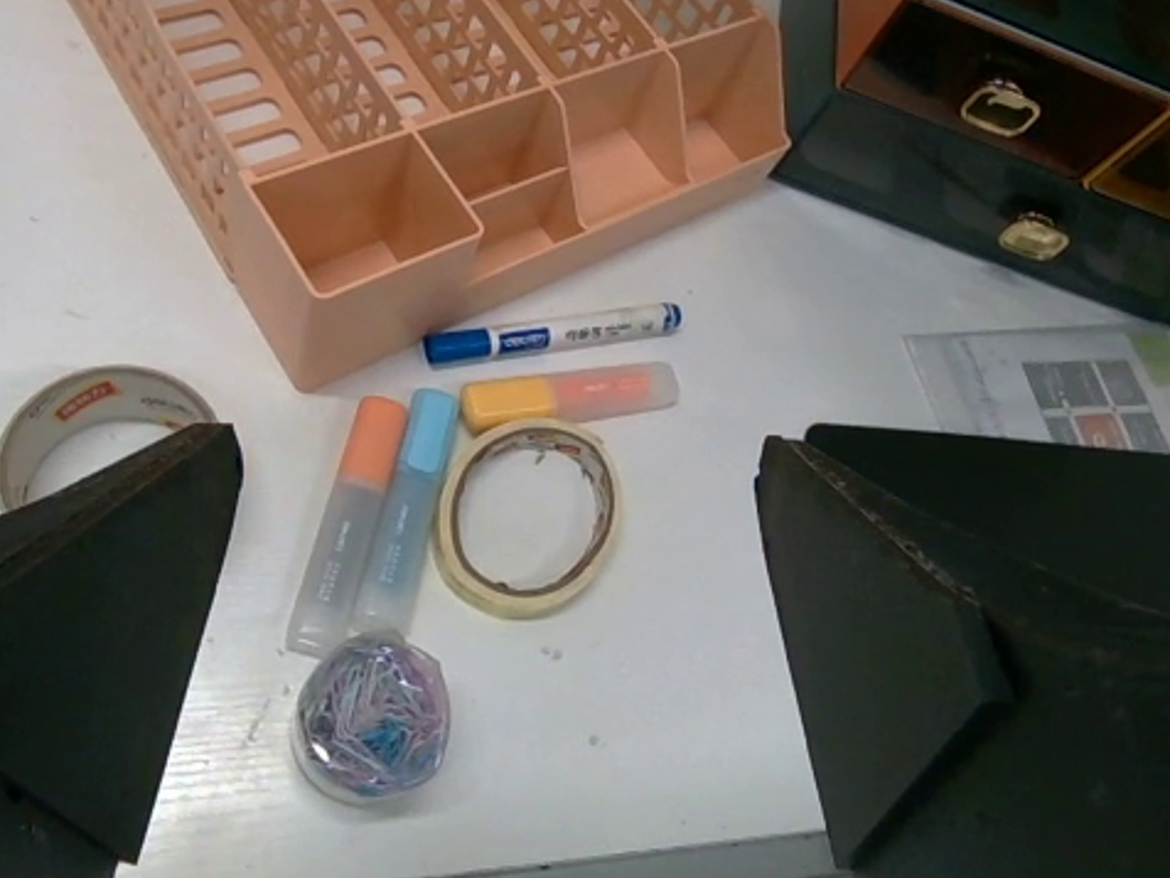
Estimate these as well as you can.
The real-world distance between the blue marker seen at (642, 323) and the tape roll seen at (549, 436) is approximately 89 millimeters.
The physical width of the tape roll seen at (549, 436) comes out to 87 millimeters.
